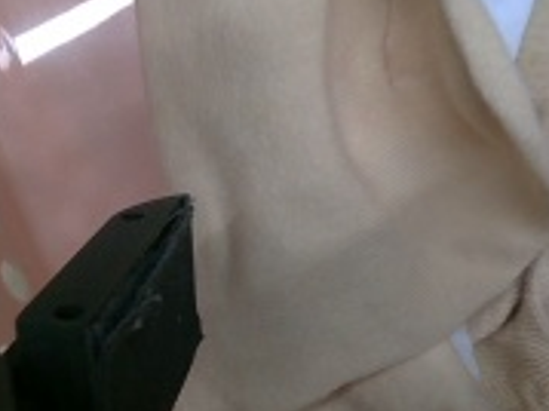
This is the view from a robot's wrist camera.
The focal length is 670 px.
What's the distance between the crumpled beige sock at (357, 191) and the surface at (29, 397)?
~6.1cm
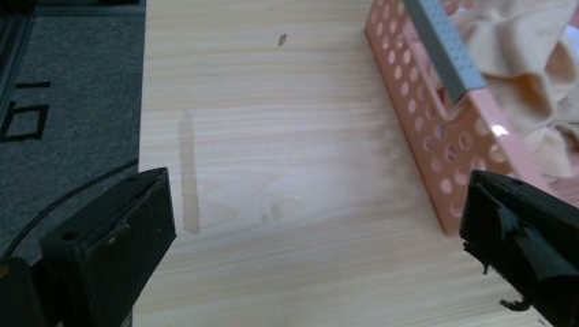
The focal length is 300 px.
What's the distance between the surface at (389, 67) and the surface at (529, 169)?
~13.4cm
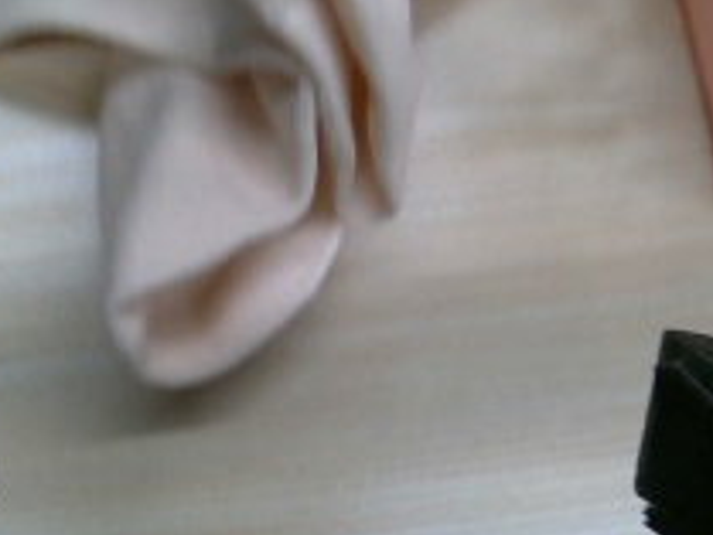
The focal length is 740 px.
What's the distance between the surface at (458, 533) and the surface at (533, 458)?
~2.1cm
